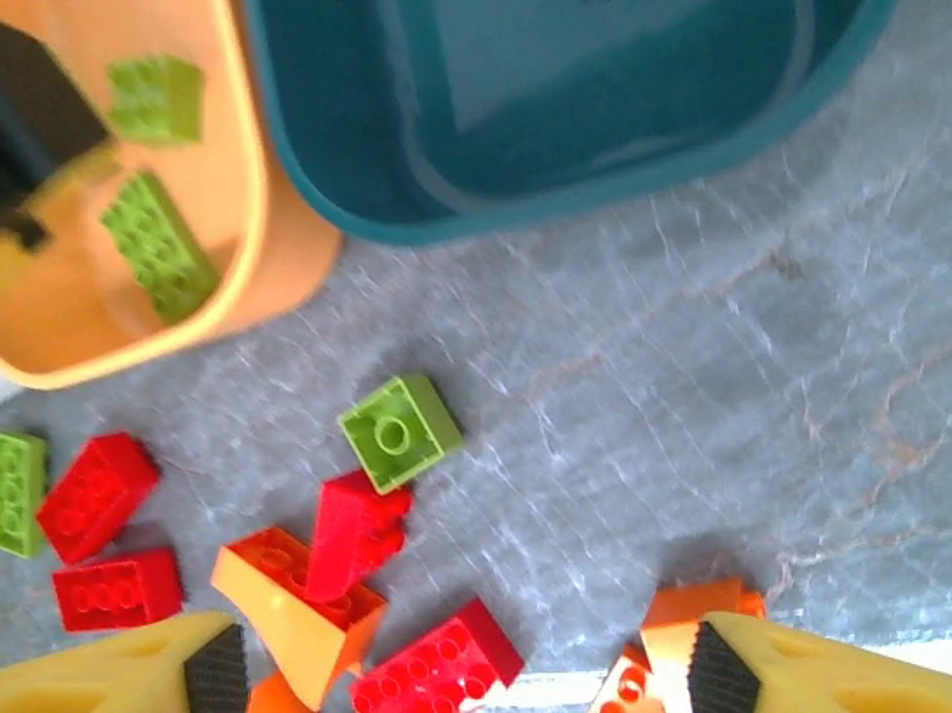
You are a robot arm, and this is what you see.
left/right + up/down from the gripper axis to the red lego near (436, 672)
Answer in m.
Left 0.010 metres, down 0.131 metres
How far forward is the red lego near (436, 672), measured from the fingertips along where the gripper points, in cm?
~11.0 centimetres
